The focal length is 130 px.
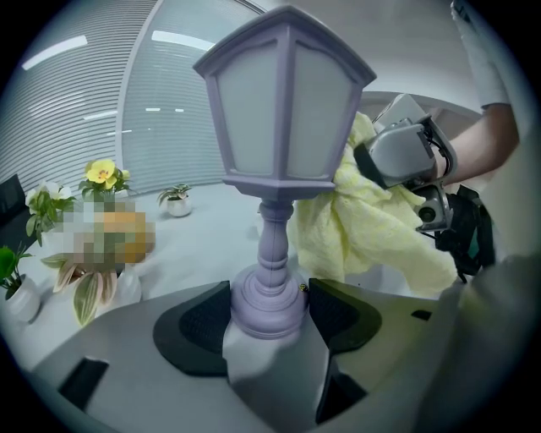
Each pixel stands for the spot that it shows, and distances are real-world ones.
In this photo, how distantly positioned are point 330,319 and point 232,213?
0.295m

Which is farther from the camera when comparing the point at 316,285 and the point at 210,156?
the point at 210,156

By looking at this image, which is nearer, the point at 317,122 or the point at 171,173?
the point at 317,122

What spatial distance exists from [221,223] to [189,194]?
353mm

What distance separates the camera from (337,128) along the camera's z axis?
37mm

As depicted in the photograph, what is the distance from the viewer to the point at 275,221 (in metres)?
0.065

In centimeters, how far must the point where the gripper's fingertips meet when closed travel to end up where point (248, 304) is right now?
3.9

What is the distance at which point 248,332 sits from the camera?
8.0 cm

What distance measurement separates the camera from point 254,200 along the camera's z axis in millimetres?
436

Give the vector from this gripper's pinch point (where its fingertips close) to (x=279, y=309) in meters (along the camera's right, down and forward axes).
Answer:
(-0.002, 0.010, -0.034)

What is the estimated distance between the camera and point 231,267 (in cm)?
14.8

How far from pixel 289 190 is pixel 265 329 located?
0.090 m

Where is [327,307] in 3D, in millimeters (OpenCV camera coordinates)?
(34, 55, 64)

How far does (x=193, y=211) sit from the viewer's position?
1.018 ft

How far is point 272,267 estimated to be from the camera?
0.248 ft

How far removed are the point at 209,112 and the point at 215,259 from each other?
0.825 metres

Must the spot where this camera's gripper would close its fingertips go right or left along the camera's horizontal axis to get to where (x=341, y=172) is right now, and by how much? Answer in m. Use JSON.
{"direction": "right", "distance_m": 0.022}

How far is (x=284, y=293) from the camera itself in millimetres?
83

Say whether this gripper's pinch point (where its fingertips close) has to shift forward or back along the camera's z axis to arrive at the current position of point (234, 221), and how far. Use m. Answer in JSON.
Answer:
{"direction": "forward", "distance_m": 0.163}

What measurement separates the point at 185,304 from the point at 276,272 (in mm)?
55

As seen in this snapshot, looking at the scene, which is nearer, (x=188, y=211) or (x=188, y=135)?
(x=188, y=211)

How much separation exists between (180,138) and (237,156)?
30.30 inches

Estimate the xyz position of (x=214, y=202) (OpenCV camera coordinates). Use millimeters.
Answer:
(-183, -48, 389)

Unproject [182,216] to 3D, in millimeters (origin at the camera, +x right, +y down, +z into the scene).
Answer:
(-215, -3, 272)

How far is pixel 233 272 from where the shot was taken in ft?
0.463

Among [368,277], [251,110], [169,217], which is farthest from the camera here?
[169,217]

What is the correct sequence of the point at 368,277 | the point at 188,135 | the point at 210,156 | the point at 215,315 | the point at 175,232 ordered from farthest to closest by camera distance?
1. the point at 210,156
2. the point at 188,135
3. the point at 175,232
4. the point at 368,277
5. the point at 215,315
